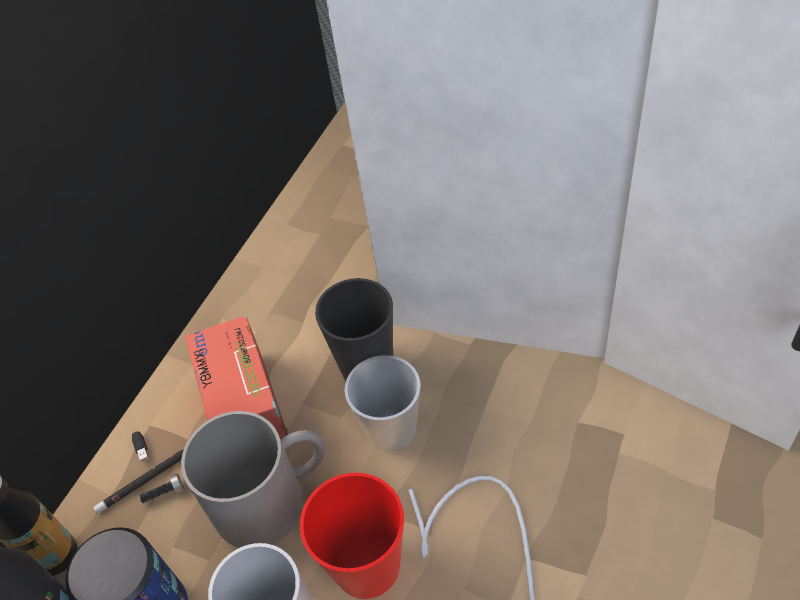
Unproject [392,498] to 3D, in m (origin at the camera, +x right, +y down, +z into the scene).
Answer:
(-0.006, 0.171, 0.762)

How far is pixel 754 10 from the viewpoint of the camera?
1.824 feet

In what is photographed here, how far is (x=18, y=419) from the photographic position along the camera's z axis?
1.217 m

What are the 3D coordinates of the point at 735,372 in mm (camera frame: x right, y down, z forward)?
(310, 67, 816)

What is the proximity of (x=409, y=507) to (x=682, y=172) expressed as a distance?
405 mm

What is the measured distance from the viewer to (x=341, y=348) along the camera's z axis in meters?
0.862

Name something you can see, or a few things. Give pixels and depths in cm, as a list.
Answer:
- cup (355, 532): 83.2 cm

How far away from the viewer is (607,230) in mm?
787

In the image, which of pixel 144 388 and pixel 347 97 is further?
pixel 144 388

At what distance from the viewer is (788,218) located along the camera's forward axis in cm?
65.5

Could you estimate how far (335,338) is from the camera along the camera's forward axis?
84.8 cm

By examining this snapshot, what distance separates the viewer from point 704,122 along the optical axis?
0.639 metres

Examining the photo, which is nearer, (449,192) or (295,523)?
(449,192)

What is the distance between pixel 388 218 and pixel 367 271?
0.202 metres

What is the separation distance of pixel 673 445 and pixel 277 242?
0.521 m

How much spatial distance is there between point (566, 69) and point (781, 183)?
0.177m

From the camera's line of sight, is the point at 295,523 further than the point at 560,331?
No

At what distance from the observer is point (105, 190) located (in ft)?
4.115
